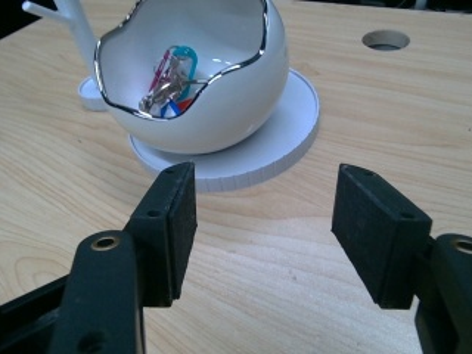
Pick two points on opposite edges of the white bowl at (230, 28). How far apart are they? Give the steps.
Actual size ≈ 13.1 cm
Opposite edges: (96, 76), (286, 76)
Apparent size = 286 − 96 = 190 px
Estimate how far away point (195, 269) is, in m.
0.200
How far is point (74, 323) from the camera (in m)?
0.050
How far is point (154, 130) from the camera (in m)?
0.198
